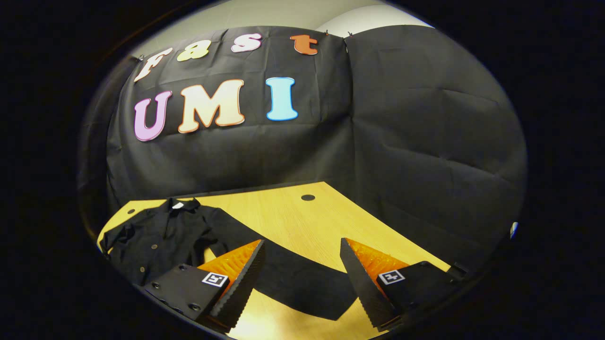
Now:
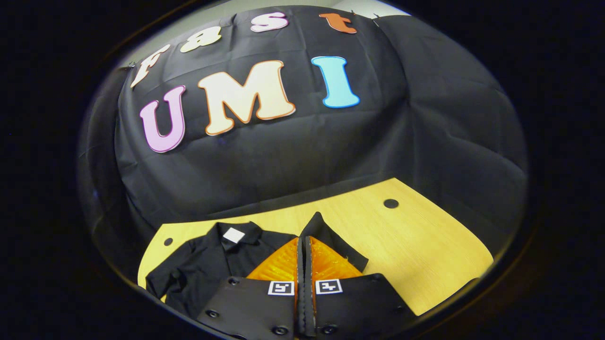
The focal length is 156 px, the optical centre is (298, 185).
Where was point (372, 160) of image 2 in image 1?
[307, 166]
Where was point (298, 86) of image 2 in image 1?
[251, 102]
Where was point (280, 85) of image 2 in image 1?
[236, 100]
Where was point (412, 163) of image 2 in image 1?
[353, 173]
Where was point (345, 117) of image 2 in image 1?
[284, 128]
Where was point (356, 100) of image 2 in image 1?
[295, 115]
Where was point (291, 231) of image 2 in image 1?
[219, 207]
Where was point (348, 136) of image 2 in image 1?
[284, 144]
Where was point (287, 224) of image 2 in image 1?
[220, 204]
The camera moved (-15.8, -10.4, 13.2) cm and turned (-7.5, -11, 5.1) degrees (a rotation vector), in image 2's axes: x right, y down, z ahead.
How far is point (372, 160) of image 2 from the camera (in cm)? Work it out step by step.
In image 1: (307, 166)
Lens distortion: too large to triangulate
Estimated depth ~ 68.7 cm
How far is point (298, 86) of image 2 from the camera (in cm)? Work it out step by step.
In image 1: (251, 102)
Lens distortion: too large to triangulate
Estimated depth ~ 48.3 cm
